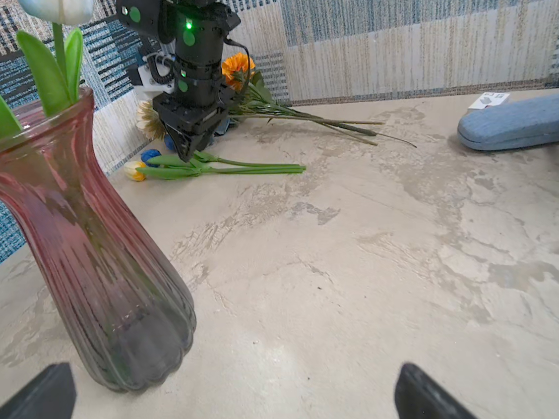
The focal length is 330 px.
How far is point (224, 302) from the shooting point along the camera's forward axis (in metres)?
0.331

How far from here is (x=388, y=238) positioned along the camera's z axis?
0.359 m

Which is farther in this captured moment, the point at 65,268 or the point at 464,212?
the point at 464,212

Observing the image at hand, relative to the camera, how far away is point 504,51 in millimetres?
572

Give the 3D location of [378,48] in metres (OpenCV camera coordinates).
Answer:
(0.176, -0.277, 0.631)

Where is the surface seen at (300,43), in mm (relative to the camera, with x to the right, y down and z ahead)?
(38, -316, 676)

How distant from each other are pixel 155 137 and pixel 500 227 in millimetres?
579

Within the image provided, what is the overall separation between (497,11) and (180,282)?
1.947 feet

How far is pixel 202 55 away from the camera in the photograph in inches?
14.59

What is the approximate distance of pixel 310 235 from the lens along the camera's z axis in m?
0.384

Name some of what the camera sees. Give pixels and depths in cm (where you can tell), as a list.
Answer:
- ribbed pink glass vase (92, 265)
- blue-grey case (546, 120): 41.3 cm

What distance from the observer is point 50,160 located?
174mm

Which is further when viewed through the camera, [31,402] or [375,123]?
[375,123]

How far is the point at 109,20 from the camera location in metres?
0.640

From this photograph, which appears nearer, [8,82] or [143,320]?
[143,320]

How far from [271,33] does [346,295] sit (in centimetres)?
56.3

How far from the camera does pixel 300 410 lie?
0.809 ft

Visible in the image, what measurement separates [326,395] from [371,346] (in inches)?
2.00
